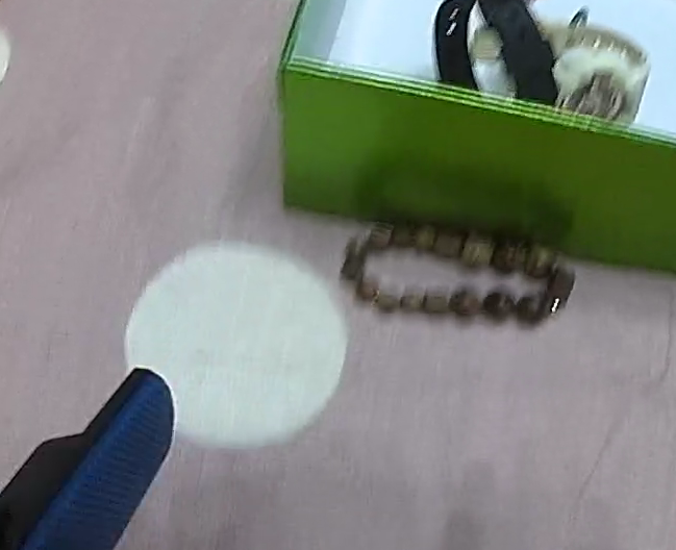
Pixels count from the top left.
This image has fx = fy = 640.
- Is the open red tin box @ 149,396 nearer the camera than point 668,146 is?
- This image doesn't seem to have an open red tin box in it.
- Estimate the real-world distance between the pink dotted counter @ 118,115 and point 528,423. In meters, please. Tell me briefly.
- Best guess: 0.196 m.
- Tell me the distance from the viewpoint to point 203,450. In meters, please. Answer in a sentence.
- I'd estimate 0.191 m.
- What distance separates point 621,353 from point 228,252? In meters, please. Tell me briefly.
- approx 0.144 m
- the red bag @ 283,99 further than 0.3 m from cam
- There isn't a red bag in this view.
